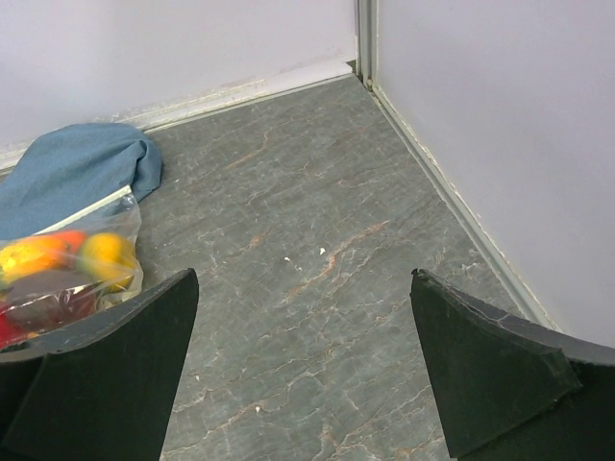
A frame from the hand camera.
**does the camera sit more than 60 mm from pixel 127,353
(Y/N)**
Y.

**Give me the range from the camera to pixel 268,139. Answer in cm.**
65.3

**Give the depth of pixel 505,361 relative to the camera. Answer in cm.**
7.9

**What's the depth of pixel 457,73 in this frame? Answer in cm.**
46.4

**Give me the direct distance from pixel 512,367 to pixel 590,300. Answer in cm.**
35.9

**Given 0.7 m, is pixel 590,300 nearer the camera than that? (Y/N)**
Y.

